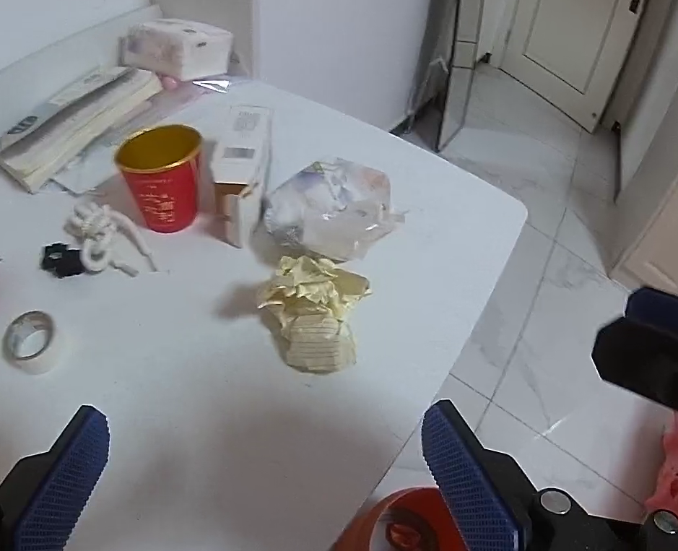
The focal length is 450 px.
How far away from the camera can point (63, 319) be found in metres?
0.30

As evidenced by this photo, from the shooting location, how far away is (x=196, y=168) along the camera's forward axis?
0.34m

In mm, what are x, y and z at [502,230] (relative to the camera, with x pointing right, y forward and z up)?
(171, 438, 48)

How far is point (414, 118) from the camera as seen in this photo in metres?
1.91

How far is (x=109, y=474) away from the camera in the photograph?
237mm

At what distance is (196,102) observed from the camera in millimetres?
519

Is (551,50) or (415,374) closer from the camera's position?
(415,374)

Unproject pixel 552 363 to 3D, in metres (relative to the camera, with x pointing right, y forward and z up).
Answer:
(0.655, 1.217, -0.252)

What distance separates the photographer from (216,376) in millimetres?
296

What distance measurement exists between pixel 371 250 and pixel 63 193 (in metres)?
0.32

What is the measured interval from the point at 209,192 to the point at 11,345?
234 millimetres

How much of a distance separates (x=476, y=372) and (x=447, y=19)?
4.063ft

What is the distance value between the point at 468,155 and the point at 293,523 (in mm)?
1850

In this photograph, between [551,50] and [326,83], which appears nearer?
[326,83]

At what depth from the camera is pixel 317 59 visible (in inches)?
40.78

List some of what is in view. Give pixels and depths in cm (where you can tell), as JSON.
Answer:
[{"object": "clear plastic bag", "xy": [330, 207]}, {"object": "tape roll", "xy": [32, 341], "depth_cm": 28.6}]

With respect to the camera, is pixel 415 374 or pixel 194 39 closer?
pixel 415 374

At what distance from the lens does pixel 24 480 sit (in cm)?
6.5
